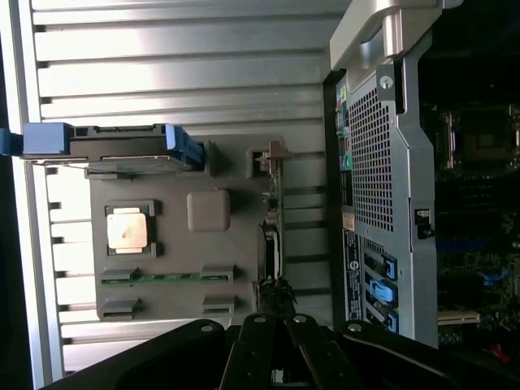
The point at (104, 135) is 156 mm above the table.
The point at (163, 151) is 156 mm above the table.
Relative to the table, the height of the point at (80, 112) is 0 mm.
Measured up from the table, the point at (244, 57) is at 0 mm.
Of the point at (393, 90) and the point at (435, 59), the point at (393, 90) is higher.
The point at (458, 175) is 16 mm above the table.
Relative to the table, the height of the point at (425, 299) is 166 mm.
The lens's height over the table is 368 mm.
